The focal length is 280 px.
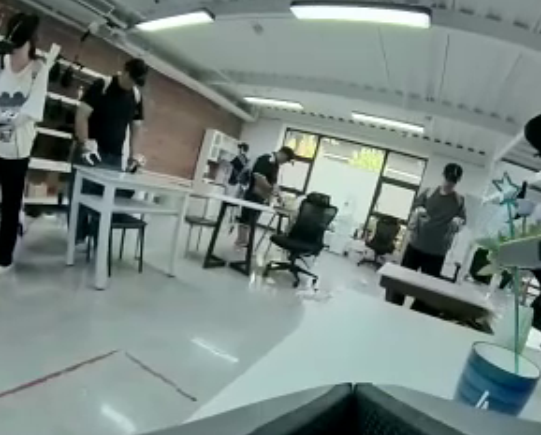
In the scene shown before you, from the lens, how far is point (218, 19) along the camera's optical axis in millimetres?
3441

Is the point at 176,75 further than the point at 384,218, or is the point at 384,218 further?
the point at 176,75

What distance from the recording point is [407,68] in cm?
351.8

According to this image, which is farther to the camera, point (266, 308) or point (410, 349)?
point (266, 308)

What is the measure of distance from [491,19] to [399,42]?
1.260 meters

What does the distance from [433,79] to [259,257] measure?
3.705 m

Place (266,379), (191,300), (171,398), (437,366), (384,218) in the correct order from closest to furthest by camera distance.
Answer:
1. (266,379)
2. (437,366)
3. (171,398)
4. (191,300)
5. (384,218)

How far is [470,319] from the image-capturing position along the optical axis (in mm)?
1370

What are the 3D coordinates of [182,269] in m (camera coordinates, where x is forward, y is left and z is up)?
(3.156, 0.976, -0.547)

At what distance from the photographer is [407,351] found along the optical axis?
0.419 metres

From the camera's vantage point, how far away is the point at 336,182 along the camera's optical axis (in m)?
5.076

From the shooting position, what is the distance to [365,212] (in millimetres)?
4768

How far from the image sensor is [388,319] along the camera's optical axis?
56.4 cm

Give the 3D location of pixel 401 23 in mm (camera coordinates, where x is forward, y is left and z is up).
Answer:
(2096, -1036, 1755)

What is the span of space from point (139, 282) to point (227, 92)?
4.701 meters

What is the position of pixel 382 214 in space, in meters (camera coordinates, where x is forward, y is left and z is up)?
(4.636, -1.917, 0.075)

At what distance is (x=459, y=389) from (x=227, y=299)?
8.375ft

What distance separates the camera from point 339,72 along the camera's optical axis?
174.77 inches

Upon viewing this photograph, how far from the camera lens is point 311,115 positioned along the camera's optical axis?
5.380 meters

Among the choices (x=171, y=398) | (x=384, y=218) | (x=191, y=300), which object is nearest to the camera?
(x=171, y=398)

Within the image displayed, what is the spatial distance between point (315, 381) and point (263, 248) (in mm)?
4630

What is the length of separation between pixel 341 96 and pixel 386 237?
2.603 metres
